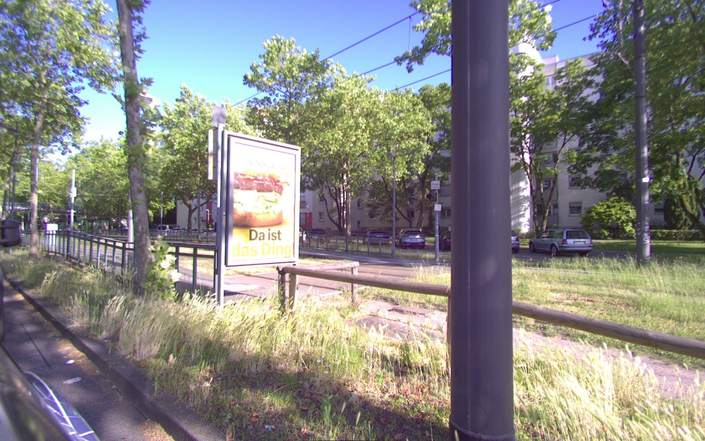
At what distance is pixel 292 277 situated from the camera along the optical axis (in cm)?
1006

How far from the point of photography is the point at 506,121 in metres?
1.92

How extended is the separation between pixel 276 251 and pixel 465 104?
4.46 m

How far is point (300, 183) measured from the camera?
6401 mm

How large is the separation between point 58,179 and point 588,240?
244 ft

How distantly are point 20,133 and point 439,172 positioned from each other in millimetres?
35551

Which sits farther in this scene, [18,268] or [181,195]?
[181,195]

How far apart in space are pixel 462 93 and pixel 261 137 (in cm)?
426

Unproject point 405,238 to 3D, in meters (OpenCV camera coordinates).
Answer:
(4.16, 1.35, 25.90)

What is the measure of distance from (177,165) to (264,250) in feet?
97.6

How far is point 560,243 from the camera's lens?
1931 cm

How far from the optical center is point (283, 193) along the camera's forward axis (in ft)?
19.8

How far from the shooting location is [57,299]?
6749 millimetres

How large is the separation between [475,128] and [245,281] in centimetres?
843

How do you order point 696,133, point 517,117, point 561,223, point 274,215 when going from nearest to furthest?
1. point 517,117
2. point 274,215
3. point 696,133
4. point 561,223

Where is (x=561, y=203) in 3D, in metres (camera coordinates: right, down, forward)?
(22.62, -1.63, 38.53)

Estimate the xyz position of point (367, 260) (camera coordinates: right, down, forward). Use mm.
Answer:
(875, 1726, 15708)

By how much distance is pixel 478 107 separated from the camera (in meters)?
1.95

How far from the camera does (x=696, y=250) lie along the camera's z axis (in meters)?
20.4

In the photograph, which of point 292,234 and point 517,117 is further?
point 292,234

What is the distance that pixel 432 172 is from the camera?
4076 centimetres

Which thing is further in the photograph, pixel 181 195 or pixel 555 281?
pixel 181 195

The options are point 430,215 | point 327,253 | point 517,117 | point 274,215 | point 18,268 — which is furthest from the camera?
point 430,215
